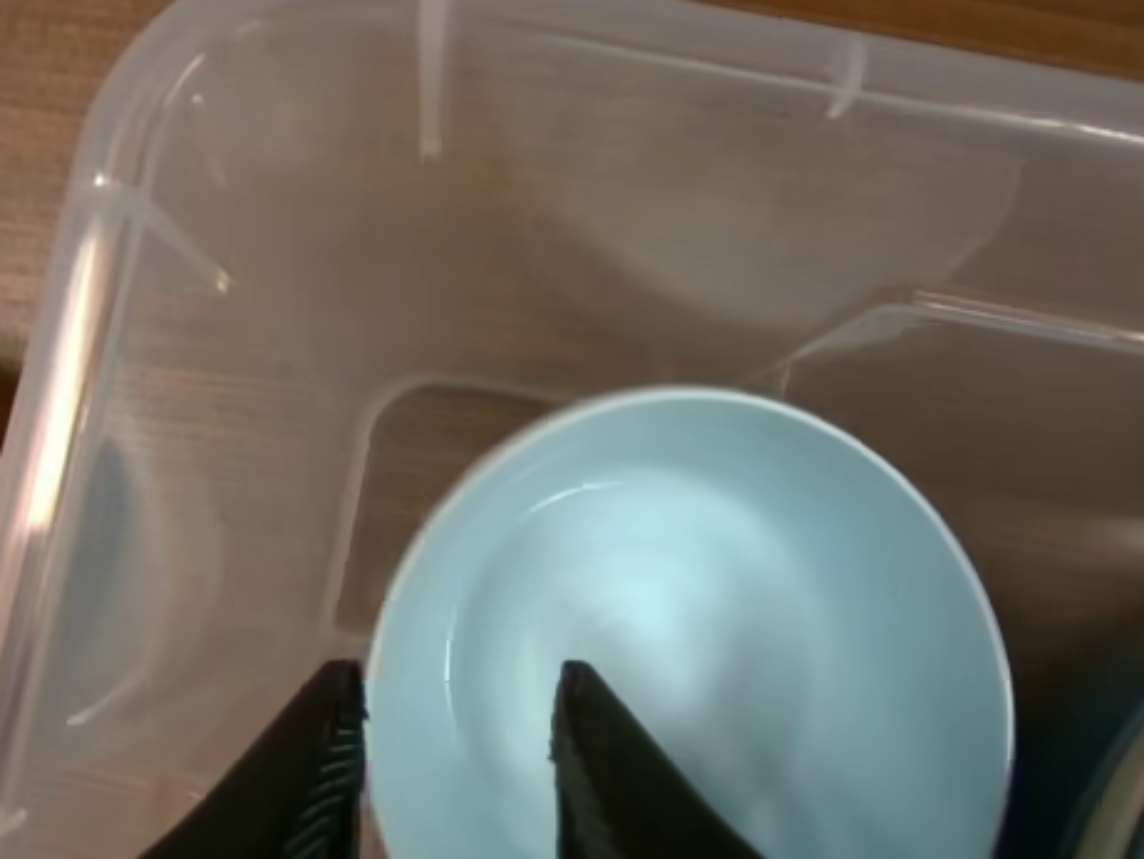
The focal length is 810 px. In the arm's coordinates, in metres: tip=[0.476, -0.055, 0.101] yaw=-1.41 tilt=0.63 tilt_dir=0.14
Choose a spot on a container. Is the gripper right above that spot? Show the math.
Container: pixel (472, 197)
Spot straight below the gripper: (454, 621)
Gap right in the picture ≈ 0.003 m
Gap up in the picture ≈ 0.114 m
Picture right, in the arm's axes = (cos(yaw), sin(yaw)) = (cos(-1.41), sin(-1.41)) = (0.160, -0.987)
Picture up, in the arm's axes = (-sin(yaw), cos(yaw)) = (0.987, 0.160)
Move = gap right × picture right + gap up × picture up = 0.003 × (0.160, -0.987) + 0.114 × (0.987, 0.160) = (0.113, 0.015) m
Target = tip + move = (0.476, -0.055) + (0.113, 0.015) = (0.589, -0.040) m
Length of the move = √(0.113² + 0.015²) = 0.114 m
Lined up (within 0.02 m)? 0.114 ≥ 0.02, so no
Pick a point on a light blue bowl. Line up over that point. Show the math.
Light blue bowl: pixel (681, 539)
Spot straight below the gripper: (454, 621)
Gap right in the picture ≈ 0.052 m
Gap up in the picture ≈ 0.021 m
Picture right, in the arm's axes = (cos(yaw), sin(yaw)) = (cos(-1.41), sin(-1.41)) = (0.160, -0.987)
Picture up, in the arm's axes = (-sin(yaw), cos(yaw)) = (0.987, 0.160)
Move = gap right × picture right + gap up × picture up = 0.052 × (0.160, -0.987) + 0.021 × (0.987, 0.160) = (0.029, -0.048) m
Target = tip + move = (0.476, -0.055) + (0.029, -0.048) = (0.505, -0.103) m
Length of the move = √(0.029² + (-0.048)²) = 0.056 m
Lined up already (within 0.02 m)? 0.056 ≥ 0.02, so no
